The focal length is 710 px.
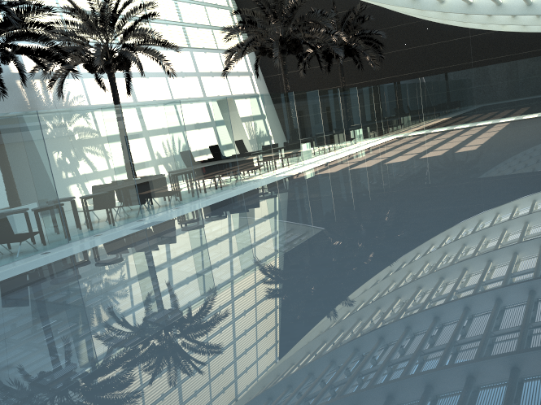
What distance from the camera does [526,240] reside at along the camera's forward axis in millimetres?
8130

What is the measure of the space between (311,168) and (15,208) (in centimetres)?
1329

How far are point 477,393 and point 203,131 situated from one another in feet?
55.9

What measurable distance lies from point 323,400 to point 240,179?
18161 millimetres

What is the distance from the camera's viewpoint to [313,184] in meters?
19.3

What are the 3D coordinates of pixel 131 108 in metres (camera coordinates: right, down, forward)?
(-3.29, -2.17, 17.40)

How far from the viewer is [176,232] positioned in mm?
13986

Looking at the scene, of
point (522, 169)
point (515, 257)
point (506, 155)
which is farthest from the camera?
point (506, 155)

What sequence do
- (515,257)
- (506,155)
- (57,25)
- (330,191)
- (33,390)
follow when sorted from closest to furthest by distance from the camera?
(33,390), (515,257), (330,191), (506,155), (57,25)

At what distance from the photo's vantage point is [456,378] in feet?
14.4

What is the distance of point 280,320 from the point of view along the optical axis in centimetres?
641

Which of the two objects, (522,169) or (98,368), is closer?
(98,368)

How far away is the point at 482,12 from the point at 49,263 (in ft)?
61.2

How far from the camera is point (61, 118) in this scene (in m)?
15.0

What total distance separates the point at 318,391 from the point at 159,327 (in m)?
2.73

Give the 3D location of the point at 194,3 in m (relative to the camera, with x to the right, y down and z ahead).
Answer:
(-3.81, -9.72, 37.64)

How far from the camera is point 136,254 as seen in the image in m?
12.0

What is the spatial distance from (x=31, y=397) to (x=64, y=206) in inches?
383

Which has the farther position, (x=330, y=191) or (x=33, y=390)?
(x=330, y=191)

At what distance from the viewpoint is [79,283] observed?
396 inches

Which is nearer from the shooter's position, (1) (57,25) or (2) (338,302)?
(2) (338,302)

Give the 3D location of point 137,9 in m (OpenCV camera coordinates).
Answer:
(-4.29, -6.12, 24.38)

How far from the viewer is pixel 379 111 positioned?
1520 inches
